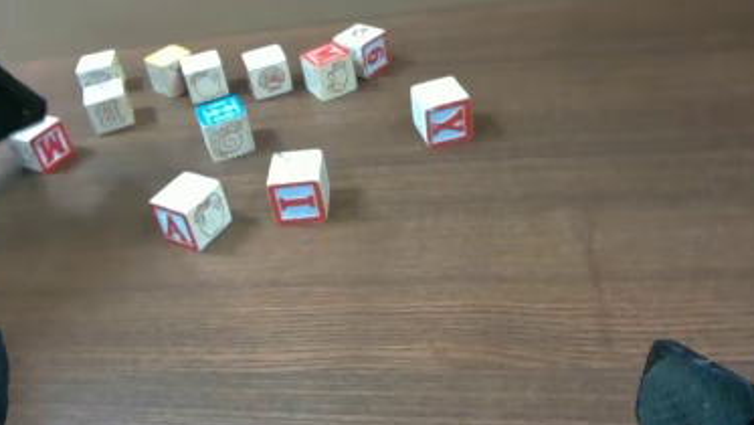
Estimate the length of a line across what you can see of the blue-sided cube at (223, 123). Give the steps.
Real size ~ 3.9 cm
Opposite edges: (217, 101), (234, 157)
Size in pixels = sqrt((234 - 217)**2 + (157 - 101)**2) = 59 px
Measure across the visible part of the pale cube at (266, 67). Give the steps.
Real size ~ 3.9 cm
Opposite edges: (262, 47), (274, 96)
Size in pixels = sqrt((274 - 262)**2 + (96 - 47)**2) = 50 px
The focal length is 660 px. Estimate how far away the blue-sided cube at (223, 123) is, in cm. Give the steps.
Distance = focal length * real size / size in pixels = 660 * 3.9 / 59 = 43.6 cm
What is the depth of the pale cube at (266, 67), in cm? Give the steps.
Distance = focal length * real size / size in pixels = 660 * 3.9 / 50 = 51.5 cm
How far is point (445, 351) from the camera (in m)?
0.284
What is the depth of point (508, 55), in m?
0.494
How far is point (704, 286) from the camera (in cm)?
28.8
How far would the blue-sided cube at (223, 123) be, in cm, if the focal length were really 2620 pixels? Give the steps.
Distance = focal length * real size / size in pixels = 2620 * 3.9 / 59 = 173.2 cm
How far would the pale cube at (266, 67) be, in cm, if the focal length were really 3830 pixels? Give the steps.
Distance = focal length * real size / size in pixels = 3830 * 3.9 / 50 = 298.7 cm
